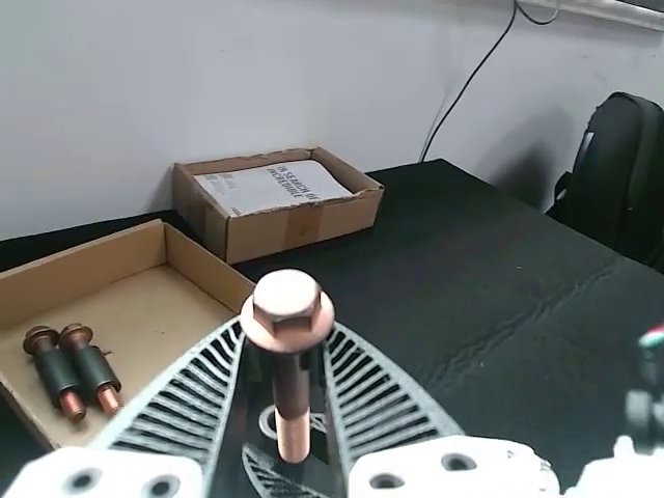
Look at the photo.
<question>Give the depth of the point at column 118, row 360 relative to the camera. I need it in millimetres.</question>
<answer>Estimated at 307 millimetres.</answer>
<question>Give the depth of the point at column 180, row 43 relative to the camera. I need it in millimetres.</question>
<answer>Estimated at 408 millimetres.</answer>
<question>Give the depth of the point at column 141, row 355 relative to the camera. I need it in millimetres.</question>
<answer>Estimated at 312 millimetres.</answer>
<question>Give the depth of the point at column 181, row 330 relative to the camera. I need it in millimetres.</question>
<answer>Estimated at 338 millimetres.</answer>
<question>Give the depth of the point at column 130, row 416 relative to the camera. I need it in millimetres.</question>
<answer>Estimated at 88 millimetres.</answer>
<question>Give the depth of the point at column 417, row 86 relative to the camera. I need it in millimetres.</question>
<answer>Estimated at 673 millimetres.</answer>
